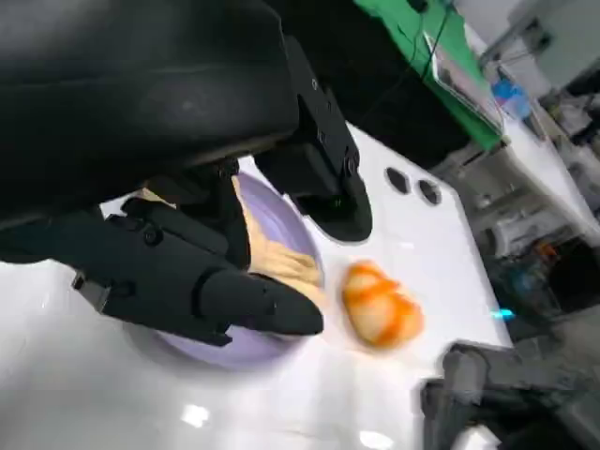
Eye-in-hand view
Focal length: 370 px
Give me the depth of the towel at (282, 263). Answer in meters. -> 0.315
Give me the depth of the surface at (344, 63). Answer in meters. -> 0.838
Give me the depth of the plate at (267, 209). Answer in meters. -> 0.399
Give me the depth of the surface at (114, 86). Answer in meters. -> 0.055
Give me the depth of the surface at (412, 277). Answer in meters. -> 0.523
